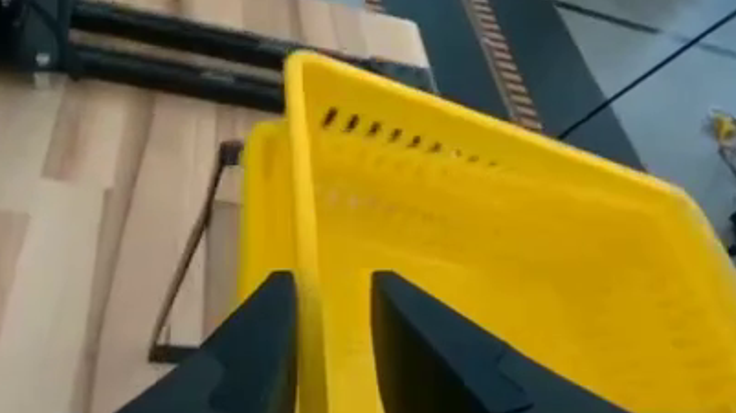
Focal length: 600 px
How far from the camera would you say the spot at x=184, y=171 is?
Around 42.3 centimeters

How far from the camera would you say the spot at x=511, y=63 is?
Around 245.7 centimeters

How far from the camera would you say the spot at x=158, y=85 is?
Around 45.5 centimeters

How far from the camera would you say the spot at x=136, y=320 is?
Around 34.4 centimeters

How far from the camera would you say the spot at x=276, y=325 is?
Around 8.1 centimeters

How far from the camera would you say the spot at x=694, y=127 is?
Around 269.4 centimeters

